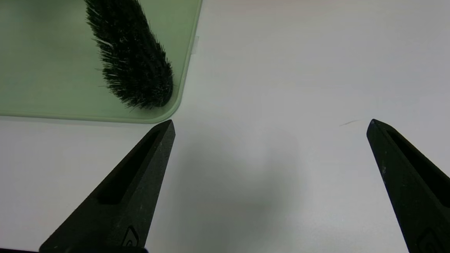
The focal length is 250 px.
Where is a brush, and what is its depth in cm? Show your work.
Location: (136, 71)
Edges: (100, 58), (157, 41)
Size in the image = √((157 − 100)² + (58 − 41)²) = 59 px
Real size ≈ 6.0 cm
Distance from the camera = focal length × real size ÷ size in the image = 250 × 6.0 ÷ 59 = 25.4 cm
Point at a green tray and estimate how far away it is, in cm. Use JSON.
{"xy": [52, 85], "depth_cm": 32.3}
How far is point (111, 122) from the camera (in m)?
0.303
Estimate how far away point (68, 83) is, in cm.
32.3
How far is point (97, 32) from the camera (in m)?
0.253
